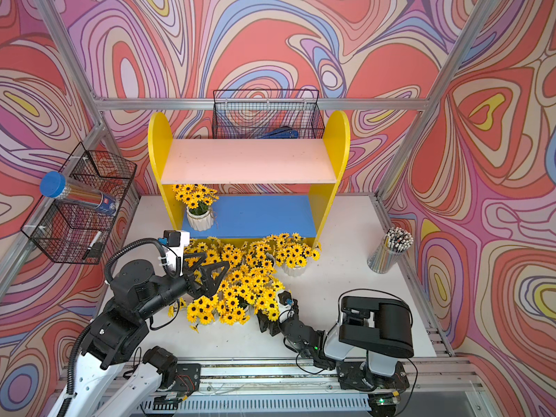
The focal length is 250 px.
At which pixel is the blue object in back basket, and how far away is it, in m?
(286, 132), 0.902 m
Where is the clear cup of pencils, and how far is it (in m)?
(395, 243), 0.838 m
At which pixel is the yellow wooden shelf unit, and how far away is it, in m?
(320, 162), 0.744 m
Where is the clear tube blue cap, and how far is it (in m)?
(54, 185), 0.639 m
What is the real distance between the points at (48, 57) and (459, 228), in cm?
132.3
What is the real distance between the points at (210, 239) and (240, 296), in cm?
24.3
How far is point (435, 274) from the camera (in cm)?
90.8
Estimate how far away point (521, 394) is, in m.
0.629
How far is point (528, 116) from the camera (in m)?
0.605
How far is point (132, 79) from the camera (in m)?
0.860
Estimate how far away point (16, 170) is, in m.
0.617
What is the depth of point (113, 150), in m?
1.029
